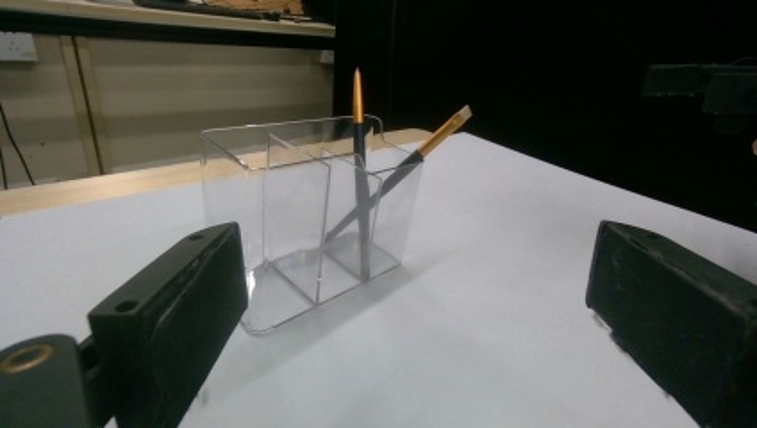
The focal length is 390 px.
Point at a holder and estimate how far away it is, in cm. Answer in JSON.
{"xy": [318, 202], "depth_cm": 20.0}
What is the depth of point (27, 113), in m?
1.100
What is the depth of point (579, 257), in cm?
34.4
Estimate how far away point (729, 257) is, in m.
0.379
